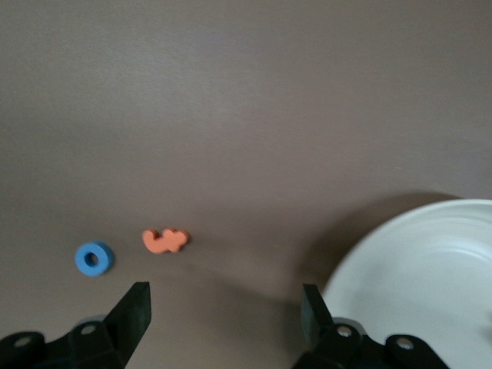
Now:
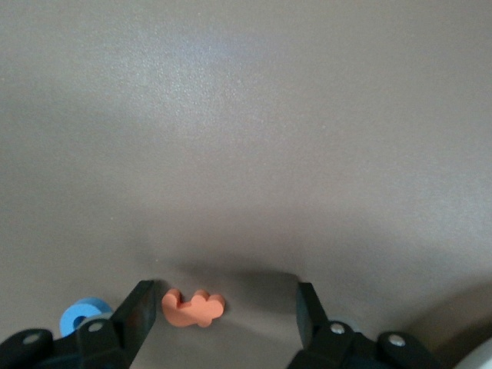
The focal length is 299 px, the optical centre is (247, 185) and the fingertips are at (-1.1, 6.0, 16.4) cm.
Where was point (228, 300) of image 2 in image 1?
[191, 232]
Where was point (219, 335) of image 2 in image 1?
[185, 257]
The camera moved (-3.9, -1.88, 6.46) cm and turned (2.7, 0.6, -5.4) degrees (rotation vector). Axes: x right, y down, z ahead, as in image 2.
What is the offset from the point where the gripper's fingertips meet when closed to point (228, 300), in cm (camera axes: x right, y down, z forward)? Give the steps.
Same point in image 1: (191, 232)
Lens distortion: small
Corrected for the turn = (191, 232) rotated by (-2.7, -0.6, 5.4) degrees = (182, 241)
Disparity in y = 241 - 300 = -59 px
Pixels from centre = 241 - 185 = 56 px
Depth = (focal length * move down - pixels from centre * move ahead) / disparity = (299 * (-1.88) - 56 * 6.46) / (-59) = (-562.12 - 361.76) / (-59) = -923.88 / (-59) = 15.7 cm
Right of the camera = (x - centre x) * depth / focal length = (228 - 247) * 15.7 / 299 = -1.0 cm
Down from the camera = (y - centre y) * depth / focal length = (300 - 185) * 15.7 / 299 = 6.0 cm
From the fingertips = (right, down, depth) - fingertips = (-1.0, 6.0, 15.7) - (-1.1, 6.0, 16.4) = (0.1, 0.0, -0.7) cm
Would closing now pinch that exact spot? yes
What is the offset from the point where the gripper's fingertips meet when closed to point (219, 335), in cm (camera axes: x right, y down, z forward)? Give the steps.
Same point in image 1: (185, 257)
Lens distortion: small
Corrected for the turn = (185, 257) rotated by (-2.7, -0.6, 5.4) degrees = (174, 266)
Disparity in y = 266 - 335 = -69 px
Pixels from centre = 266 - 185 = 81 px
Depth = (focal length * move down - pixels from centre * move ahead) / disparity = (299 * (-1.88) - 81 * 6.46) / (-69) = (-562.12 - 523.26) / (-69) = -1085.38 / (-69) = 15.7 cm
Right of the camera = (x - centre x) * depth / focal length = (219 - 247) * 15.7 / 299 = -1.5 cm
Down from the camera = (y - centre y) * depth / focal length = (335 - 185) * 15.7 / 299 = 7.9 cm
From the fingertips = (right, down, depth) - fingertips = (-1.5, 7.9, 15.7) - (-1.1, 6.0, 16.4) = (-0.4, 1.9, -0.7) cm
Would closing now pinch that exact spot? no
